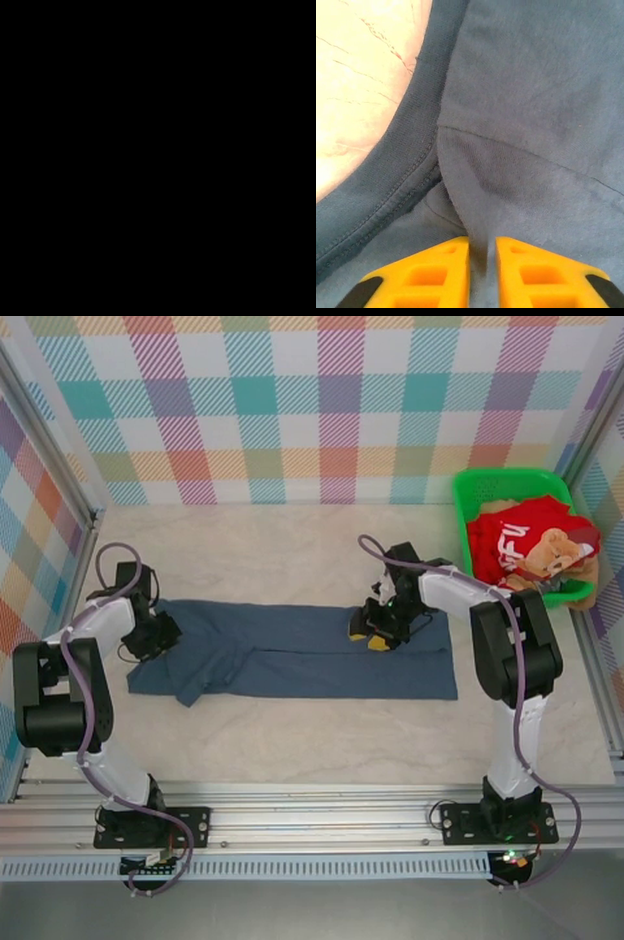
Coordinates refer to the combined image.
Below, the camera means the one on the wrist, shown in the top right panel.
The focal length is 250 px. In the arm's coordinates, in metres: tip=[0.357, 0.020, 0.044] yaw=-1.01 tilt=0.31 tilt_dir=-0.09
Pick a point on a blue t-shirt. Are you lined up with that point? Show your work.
Blue t-shirt: at (568, 128)
Spot straight below the gripper: (483, 250)
Offset right in the picture ≈ 0.044 m
Offset up in the picture ≈ 0.041 m
Picture right, in the arm's axes = (cos(yaw), sin(yaw)) = (cos(-1.01), sin(-1.01)) = (0.532, -0.847)
Picture up, in the arm's axes = (-sin(yaw), cos(yaw)) = (0.847, 0.532)
Move = offset right × picture right + offset up × picture up = 0.044 × (0.532, -0.847) + 0.041 × (0.847, 0.532) = (0.058, -0.015) m
Target = tip + move = (0.357, 0.020) + (0.058, -0.015) = (0.415, 0.005) m
Length of the move = √(0.058² + (-0.015)²) = 0.060 m
Lined up (within 0.02 m)? 0.060 ≥ 0.02, so no
